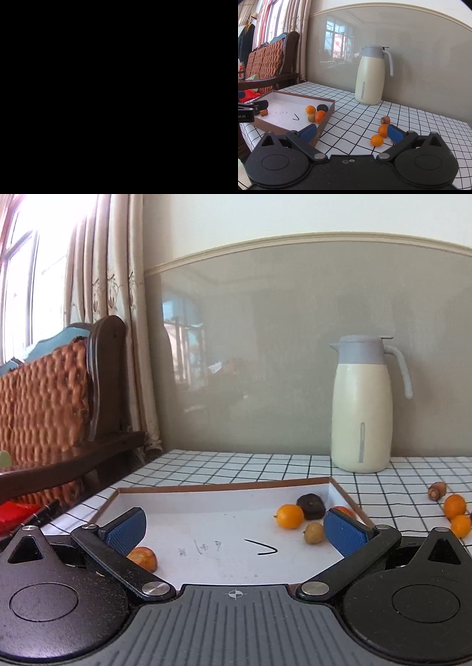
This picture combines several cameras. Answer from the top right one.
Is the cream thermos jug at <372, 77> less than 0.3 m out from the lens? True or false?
False.
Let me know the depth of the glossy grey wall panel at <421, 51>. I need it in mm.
The estimated depth of the glossy grey wall panel at <421, 51> from the camera is 434 mm.
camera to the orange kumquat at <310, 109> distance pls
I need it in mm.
Measured from the camera, the orange kumquat at <310, 109> is 361 mm away.
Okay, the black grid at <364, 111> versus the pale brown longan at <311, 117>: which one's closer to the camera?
Between the black grid at <364, 111> and the pale brown longan at <311, 117>, the one that comes first in depth is the pale brown longan.
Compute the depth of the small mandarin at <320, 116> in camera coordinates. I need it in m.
The small mandarin at <320, 116> is at a depth of 0.315 m.
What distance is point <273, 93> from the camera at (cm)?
Point <273, 93> has a depth from the camera of 43.1 cm.
